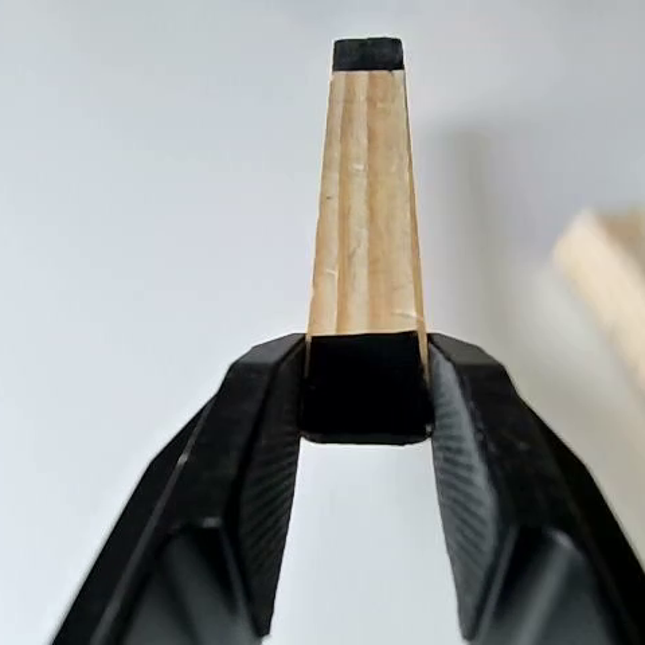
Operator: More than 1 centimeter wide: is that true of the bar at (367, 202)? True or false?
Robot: true
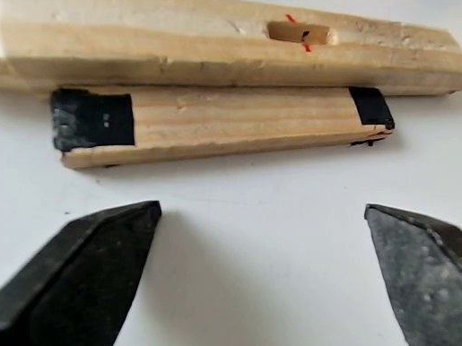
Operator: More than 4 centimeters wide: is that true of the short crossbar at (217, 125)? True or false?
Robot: false
